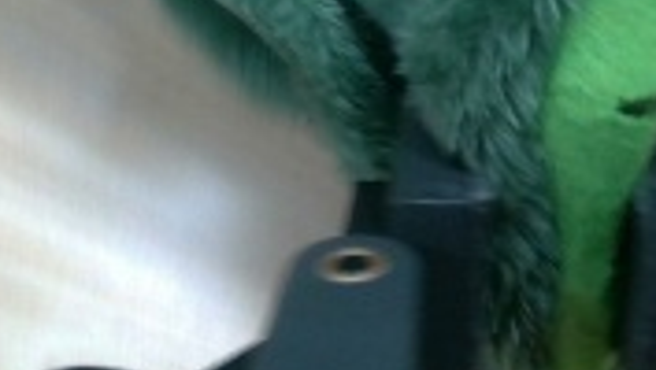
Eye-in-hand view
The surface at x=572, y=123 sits 7.8 centimetres from the camera.
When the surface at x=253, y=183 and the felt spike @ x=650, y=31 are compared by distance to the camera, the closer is the felt spike @ x=650, y=31.
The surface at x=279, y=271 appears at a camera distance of 13.7 centimetres.
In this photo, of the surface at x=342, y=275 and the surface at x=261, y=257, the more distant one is the surface at x=261, y=257.
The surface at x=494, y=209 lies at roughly 7.6 centimetres from the camera.
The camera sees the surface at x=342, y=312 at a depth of 6.4 centimetres.
